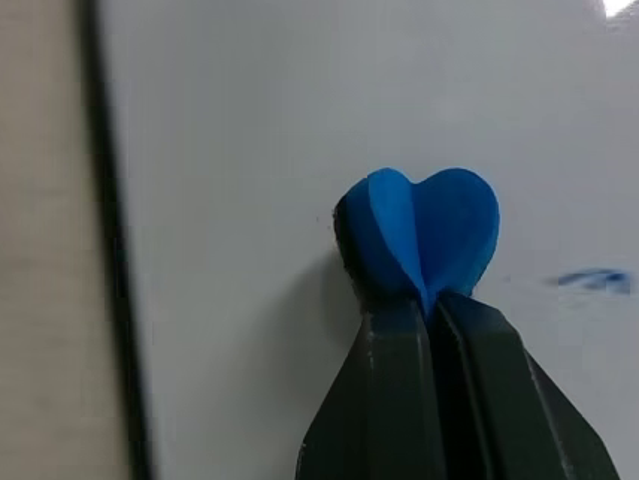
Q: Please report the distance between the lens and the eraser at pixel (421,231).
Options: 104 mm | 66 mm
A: 104 mm
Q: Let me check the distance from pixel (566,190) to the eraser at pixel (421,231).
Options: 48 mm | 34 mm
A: 34 mm
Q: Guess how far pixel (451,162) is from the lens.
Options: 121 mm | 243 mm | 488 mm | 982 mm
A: 121 mm
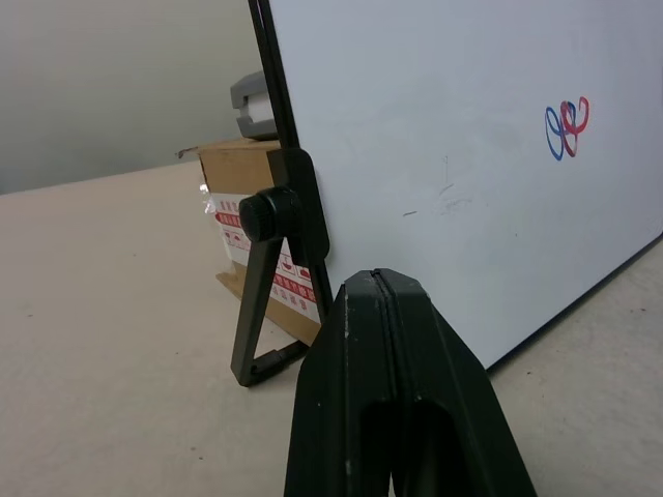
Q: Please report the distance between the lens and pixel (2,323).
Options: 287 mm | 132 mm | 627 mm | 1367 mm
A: 287 mm
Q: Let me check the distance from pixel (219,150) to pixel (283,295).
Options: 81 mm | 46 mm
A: 81 mm
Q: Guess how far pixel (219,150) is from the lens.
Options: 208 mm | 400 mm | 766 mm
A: 208 mm
